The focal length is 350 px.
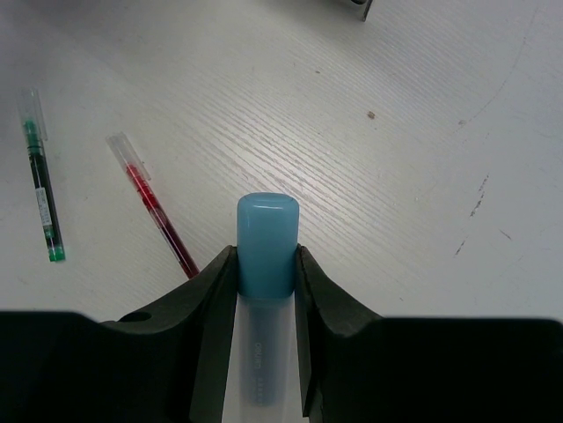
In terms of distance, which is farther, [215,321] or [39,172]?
[39,172]

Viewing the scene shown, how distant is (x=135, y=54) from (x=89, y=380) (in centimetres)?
30.1

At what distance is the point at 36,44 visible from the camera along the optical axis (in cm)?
28.0

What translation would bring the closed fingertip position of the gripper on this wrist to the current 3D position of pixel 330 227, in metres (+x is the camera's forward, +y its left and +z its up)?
(0.124, -0.045, 0.008)

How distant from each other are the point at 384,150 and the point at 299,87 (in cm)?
8.5

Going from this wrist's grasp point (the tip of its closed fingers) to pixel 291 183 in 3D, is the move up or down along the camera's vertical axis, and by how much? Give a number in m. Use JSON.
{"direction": "up", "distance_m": 0.043}

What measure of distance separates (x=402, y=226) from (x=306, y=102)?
12.5cm

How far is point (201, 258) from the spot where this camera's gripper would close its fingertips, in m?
0.138

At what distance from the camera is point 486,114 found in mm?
277

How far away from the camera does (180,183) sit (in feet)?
0.902

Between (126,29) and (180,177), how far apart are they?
0.430ft

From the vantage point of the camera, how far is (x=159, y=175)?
27.5 cm

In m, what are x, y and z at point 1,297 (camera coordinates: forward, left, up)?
(0.272, 0.224, -0.064)

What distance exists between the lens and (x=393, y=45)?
27.9 centimetres

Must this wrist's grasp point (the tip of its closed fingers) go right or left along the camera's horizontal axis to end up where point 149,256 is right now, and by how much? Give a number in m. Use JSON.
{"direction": "left", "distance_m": 0.099}

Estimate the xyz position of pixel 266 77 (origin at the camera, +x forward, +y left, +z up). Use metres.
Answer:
(0.278, 0.013, 0.113)

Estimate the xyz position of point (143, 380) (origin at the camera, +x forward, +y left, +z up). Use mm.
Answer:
(52, 21, -25)

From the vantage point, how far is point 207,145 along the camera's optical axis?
27.6 cm

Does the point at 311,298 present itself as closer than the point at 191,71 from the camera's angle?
Yes

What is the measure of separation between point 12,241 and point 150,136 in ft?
0.459

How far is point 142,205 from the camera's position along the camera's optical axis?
275mm

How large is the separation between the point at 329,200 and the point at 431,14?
0.575 ft

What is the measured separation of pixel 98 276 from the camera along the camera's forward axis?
0.895 feet

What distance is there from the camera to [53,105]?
278mm

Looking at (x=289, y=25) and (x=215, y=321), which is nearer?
(x=215, y=321)
